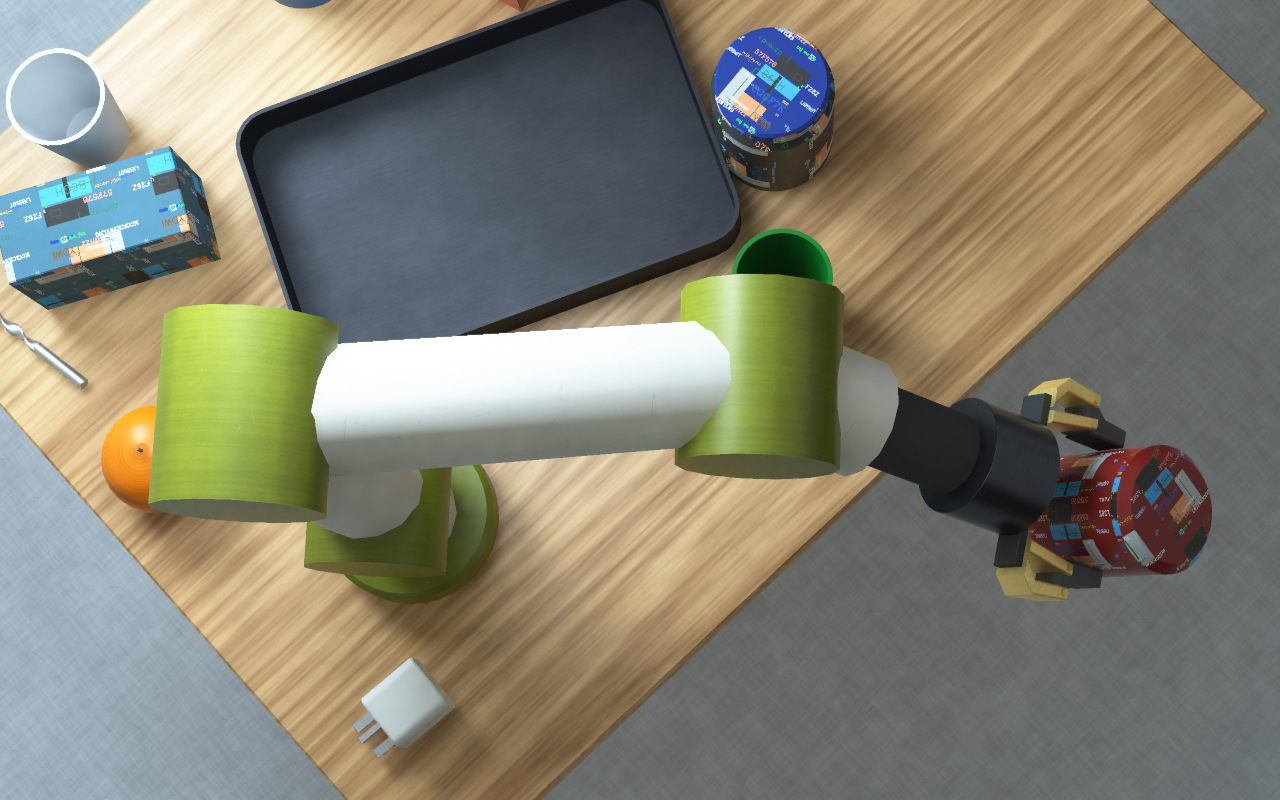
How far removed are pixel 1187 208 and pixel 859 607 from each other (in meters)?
0.509

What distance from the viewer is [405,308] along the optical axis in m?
1.516

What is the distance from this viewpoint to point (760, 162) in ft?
4.737

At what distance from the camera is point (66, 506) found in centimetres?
215.3

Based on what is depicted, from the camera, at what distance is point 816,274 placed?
1428mm

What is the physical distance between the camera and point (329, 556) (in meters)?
1.323

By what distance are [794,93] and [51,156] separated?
548 millimetres

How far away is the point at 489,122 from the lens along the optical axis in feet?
5.040

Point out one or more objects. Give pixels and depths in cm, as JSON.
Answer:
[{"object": "cup", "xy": [66, 107], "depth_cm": 154.5}, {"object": "box", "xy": [106, 229], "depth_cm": 146.2}]

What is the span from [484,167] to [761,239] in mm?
241

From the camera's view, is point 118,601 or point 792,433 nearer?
point 792,433

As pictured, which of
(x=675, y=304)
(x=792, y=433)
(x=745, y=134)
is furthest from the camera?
(x=675, y=304)

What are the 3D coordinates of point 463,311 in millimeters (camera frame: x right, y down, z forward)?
(-123, -62, 1512)

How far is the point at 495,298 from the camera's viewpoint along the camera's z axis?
1.512 metres

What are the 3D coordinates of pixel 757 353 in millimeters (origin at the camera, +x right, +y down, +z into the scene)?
(62, -25, 1147)

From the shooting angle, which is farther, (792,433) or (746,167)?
(746,167)

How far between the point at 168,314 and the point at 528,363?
18.4 cm

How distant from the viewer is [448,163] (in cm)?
153.3
